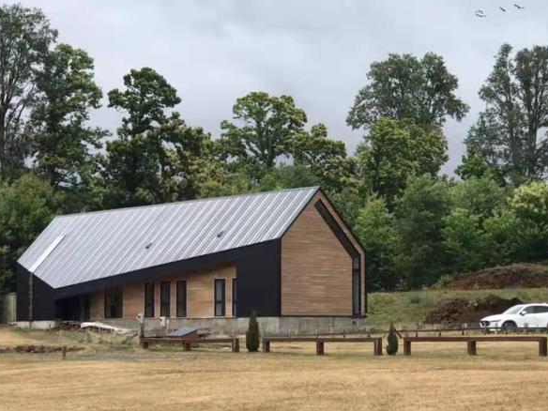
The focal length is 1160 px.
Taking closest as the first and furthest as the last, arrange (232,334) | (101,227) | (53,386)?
(53,386) < (232,334) < (101,227)

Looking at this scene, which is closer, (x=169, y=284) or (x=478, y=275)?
(x=169, y=284)

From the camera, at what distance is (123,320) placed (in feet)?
211

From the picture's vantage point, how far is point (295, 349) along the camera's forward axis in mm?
44158

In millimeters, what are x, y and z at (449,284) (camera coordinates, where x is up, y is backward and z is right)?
(-5331, -78466, 11757)

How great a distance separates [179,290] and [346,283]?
9127mm

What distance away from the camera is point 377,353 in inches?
1513

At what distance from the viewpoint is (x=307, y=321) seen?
200ft

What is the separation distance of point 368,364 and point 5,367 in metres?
12.1

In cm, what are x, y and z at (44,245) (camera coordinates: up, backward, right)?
(-252, -7328, -1452)

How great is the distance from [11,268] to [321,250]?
2352cm

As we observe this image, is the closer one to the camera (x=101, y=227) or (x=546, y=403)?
(x=546, y=403)

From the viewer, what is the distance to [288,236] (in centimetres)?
6081

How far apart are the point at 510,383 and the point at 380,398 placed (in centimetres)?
353

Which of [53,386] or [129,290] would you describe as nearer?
[53,386]

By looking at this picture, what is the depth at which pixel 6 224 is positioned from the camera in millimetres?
76712

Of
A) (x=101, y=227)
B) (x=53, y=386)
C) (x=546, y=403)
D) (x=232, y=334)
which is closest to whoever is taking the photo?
(x=546, y=403)

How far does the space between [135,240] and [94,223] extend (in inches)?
251

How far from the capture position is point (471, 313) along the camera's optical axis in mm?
63873

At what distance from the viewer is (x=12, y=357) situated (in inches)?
1671

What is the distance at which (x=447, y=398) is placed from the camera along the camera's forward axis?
944 inches

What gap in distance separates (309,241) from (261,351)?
62.3 ft

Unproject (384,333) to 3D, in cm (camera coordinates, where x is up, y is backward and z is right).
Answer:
(-571, -5195, 491)
